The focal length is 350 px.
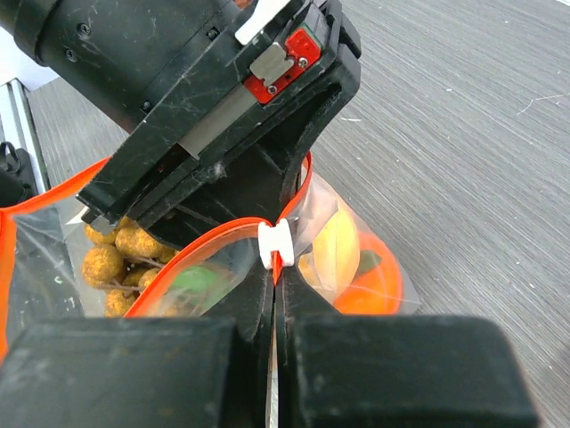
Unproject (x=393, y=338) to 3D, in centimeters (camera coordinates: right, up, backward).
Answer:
(1.1, -1.2, -3.4)

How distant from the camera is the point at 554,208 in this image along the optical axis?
326 mm

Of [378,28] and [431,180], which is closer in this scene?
[431,180]

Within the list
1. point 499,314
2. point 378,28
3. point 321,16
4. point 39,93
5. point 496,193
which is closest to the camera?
point 321,16

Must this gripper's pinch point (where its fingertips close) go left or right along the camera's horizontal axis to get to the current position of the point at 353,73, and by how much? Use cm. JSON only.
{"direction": "right", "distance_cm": 2.2}

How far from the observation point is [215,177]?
11.3 cm

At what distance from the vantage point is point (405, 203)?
1.176 ft

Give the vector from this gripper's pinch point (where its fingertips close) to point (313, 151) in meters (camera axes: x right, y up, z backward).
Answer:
(0.041, 0.097, -0.267)

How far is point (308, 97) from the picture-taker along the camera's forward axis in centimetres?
9.5

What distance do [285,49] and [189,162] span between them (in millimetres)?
47

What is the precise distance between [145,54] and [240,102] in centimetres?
3.2

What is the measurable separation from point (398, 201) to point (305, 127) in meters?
0.276

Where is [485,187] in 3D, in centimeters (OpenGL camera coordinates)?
(20.7, 3.1, -35.0)

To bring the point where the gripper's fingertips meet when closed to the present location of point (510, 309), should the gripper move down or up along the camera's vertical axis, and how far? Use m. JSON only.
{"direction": "down", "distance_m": 0.059}

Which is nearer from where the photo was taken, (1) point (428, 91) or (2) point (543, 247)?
(2) point (543, 247)

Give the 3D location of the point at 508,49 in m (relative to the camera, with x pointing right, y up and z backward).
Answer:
(0.288, 0.212, -0.435)

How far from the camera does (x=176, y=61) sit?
0.329ft

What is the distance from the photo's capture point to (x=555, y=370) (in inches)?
10.42

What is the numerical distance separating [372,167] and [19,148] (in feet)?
1.677

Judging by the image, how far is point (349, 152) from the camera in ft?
1.330

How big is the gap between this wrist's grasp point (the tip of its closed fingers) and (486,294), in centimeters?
24.1

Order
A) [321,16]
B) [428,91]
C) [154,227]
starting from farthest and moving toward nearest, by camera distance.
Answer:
1. [428,91]
2. [154,227]
3. [321,16]

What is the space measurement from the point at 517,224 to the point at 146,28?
0.351m

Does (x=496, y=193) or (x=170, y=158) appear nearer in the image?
(x=170, y=158)

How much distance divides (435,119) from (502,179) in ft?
0.336

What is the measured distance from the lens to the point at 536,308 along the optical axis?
0.288 meters

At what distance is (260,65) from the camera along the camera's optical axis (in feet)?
0.280
